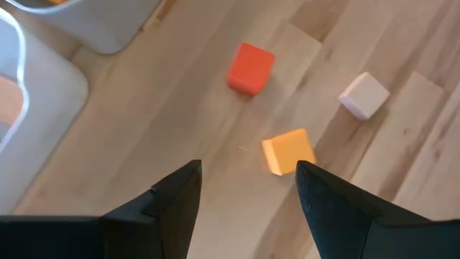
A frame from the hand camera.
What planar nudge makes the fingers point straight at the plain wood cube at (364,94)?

10.7 cm right and 1.6 cm up should do it.

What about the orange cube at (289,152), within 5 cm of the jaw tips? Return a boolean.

False

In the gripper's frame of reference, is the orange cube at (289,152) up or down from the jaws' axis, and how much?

The up/down offset of the orange cube at (289,152) from the tool axis, in the tool frame, is 2.1 cm down.

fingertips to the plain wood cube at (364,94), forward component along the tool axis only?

Roughly 10.8 cm ahead of the tips.

